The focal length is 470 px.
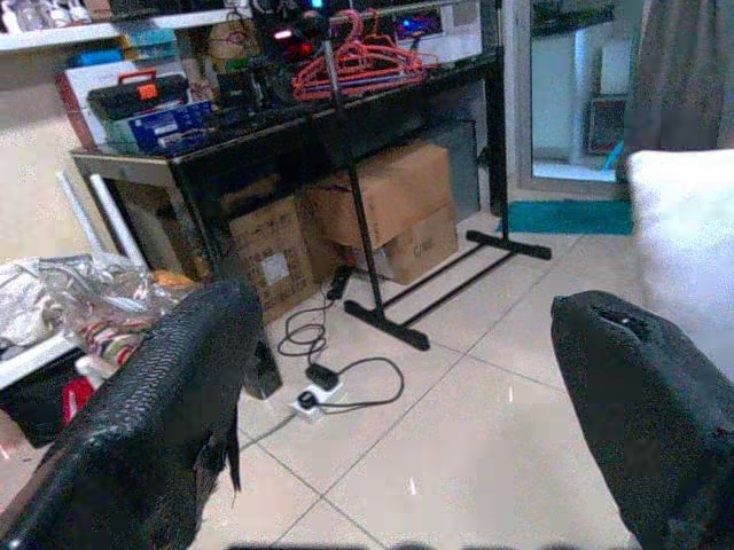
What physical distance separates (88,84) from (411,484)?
1.290 meters

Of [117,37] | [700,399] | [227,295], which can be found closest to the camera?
[700,399]

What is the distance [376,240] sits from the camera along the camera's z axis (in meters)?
1.453

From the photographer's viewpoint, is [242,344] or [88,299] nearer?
[242,344]

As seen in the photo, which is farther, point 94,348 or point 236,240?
point 236,240

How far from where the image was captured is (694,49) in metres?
1.422

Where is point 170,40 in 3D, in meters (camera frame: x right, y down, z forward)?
(-0.584, -0.668, 1.336)

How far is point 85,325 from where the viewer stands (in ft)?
3.411

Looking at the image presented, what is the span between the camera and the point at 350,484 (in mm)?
993

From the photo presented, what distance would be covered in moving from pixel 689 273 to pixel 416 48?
55.92 inches

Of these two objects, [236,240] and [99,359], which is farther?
[236,240]

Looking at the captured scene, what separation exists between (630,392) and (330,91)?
1.245m

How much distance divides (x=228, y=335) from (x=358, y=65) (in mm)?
1239

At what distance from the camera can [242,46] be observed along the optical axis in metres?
1.406

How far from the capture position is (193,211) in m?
1.023

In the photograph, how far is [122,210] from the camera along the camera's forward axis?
1.353 meters

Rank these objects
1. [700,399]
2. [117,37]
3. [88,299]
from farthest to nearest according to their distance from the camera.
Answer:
[117,37] → [88,299] → [700,399]

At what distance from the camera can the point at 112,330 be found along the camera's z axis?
3.357ft

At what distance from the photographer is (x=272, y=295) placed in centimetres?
154.2

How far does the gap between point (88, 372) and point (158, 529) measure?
126.9 cm

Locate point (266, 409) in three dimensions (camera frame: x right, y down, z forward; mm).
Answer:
(-279, 354, 1218)

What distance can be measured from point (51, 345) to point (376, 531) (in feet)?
3.068

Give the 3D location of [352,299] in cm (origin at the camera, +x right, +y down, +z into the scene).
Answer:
(-7.1, 8.8, 159.2)
